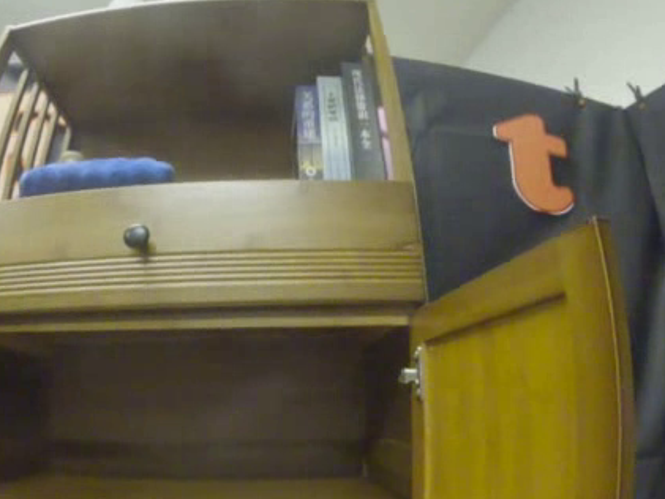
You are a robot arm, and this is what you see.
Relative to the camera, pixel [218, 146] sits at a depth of 104.1 centimetres.
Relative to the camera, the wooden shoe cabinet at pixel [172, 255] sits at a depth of 50.1 centimetres.
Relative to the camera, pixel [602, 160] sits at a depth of 121.0 centimetres.
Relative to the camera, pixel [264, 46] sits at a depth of 85.8 centimetres.
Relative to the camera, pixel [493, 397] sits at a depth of 34.4 centimetres.
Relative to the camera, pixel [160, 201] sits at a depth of 52.7 centimetres.
